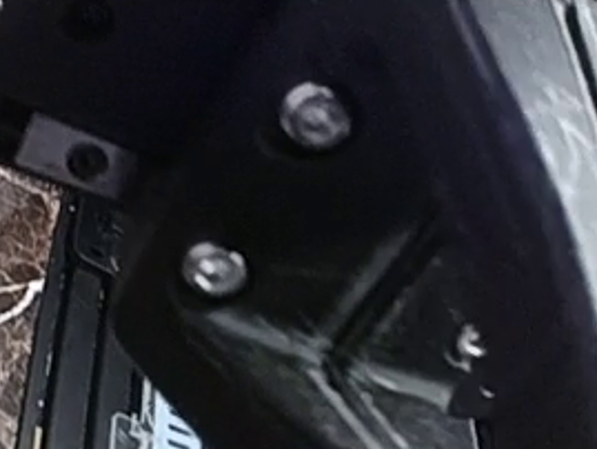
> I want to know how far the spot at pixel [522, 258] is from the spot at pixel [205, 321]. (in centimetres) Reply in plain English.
The spot at pixel [522, 258] and the spot at pixel [205, 321] are 4.1 cm apart.
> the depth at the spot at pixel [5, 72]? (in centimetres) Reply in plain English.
The spot at pixel [5, 72] lies at roughly 9.2 cm from the camera.
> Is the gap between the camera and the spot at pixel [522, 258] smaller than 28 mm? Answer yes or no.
no
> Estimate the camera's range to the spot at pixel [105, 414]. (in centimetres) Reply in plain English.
From where the picture was taken, the spot at pixel [105, 414] is about 43.2 cm away.
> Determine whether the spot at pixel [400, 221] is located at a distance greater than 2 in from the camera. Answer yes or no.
yes
